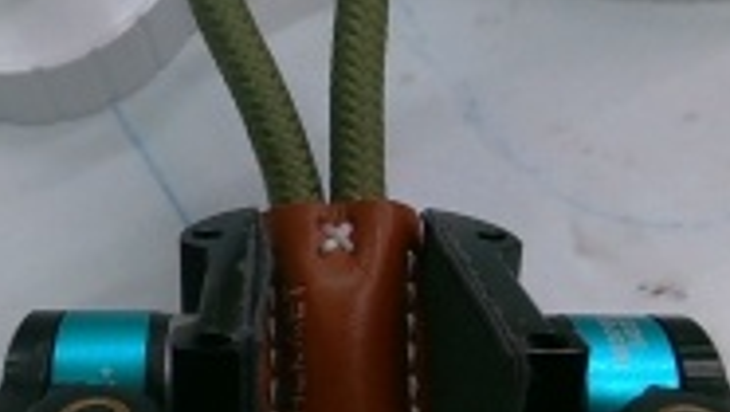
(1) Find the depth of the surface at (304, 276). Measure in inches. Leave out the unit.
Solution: 3.7
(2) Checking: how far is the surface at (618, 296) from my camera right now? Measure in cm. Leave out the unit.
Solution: 14.1
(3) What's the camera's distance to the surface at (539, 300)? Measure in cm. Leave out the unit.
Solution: 14.0
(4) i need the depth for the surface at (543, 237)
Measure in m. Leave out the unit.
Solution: 0.145
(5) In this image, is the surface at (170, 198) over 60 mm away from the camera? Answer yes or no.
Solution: Yes
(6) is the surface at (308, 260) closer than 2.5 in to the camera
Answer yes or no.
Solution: No
